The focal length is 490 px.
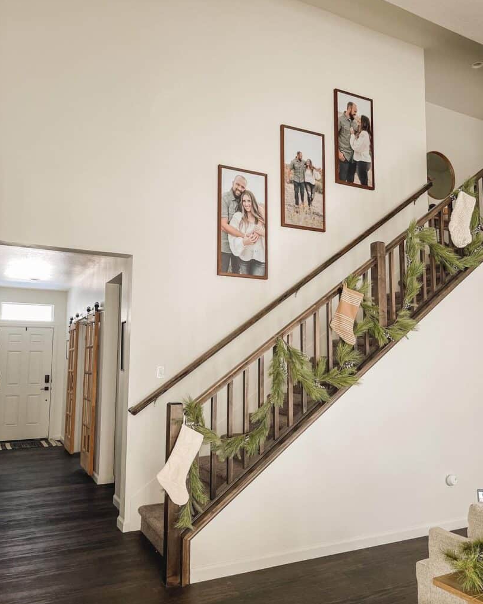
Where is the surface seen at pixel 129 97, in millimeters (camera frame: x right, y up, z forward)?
(-1054, 1918, 4629)

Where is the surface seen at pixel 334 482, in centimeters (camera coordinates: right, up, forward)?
(75, -145, 397)

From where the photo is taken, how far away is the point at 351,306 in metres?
4.11

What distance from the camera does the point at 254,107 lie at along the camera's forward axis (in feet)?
17.3

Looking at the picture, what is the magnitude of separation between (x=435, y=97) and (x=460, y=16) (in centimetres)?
255

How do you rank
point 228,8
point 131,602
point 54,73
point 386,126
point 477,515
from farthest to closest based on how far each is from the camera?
1. point 386,126
2. point 228,8
3. point 54,73
4. point 131,602
5. point 477,515

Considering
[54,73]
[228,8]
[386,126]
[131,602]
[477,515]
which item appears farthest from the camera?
[386,126]

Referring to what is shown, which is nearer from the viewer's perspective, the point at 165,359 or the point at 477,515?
the point at 477,515

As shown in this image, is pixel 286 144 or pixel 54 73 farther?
pixel 286 144

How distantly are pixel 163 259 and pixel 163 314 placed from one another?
20.6 inches

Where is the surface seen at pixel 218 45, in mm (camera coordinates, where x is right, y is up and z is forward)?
(-243, 2654, 5099)

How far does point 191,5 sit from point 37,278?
192 inches

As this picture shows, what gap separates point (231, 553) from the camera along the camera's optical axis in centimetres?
352

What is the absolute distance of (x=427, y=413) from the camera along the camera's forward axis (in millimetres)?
4500

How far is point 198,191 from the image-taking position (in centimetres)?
488

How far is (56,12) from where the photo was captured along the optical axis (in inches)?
173

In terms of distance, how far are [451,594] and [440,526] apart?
2.28 meters

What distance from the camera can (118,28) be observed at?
463 centimetres

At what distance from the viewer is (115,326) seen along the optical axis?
6.17 metres

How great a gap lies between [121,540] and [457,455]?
312 cm

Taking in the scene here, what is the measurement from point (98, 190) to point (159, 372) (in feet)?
5.70

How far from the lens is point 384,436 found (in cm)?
426

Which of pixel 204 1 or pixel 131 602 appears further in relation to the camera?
pixel 204 1
